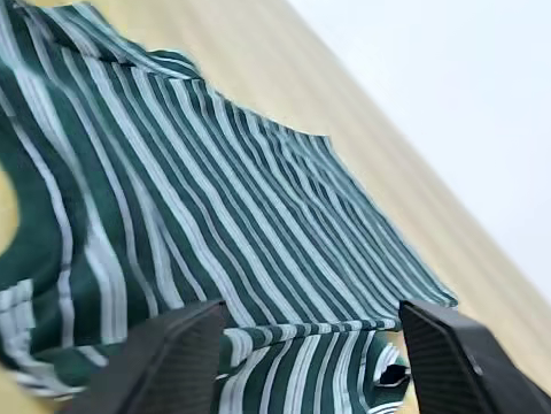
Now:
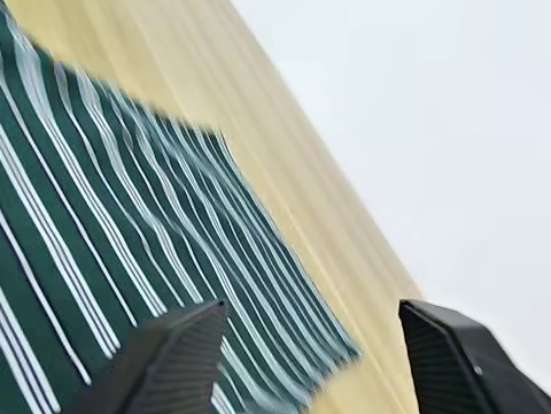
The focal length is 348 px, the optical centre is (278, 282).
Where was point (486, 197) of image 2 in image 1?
out of view
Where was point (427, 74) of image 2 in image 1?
[499, 18]
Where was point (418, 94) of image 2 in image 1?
[491, 41]
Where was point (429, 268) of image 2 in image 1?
[522, 222]
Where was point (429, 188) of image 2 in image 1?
[514, 135]
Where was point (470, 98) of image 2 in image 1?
[549, 33]
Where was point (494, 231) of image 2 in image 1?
out of view
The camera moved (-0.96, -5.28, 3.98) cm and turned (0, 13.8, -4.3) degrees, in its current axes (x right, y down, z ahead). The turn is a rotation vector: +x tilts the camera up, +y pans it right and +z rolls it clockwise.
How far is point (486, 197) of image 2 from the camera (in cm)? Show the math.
In image 1: out of view, so can't triangulate
Depth by eye: about 60.6 cm
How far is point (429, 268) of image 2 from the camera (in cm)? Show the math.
In image 1: (522, 222)
Lens distortion: small
With the camera's turn undone = (522, 222) rotated by (0, -13.8, 4.3) degrees = (416, 243)
Disparity in y = 243 - 268 = -25 px
Pixels from centre = 243 - 282 = -39 px
Depth = (focal length * move down - pixels from centre * move ahead) / disparity = (348 * (-5.28) - (-39) * 3.98) / (-25) = (-1837.44 - (-155.22)) / (-25) = -1682.22 / (-25) = 67.3 cm
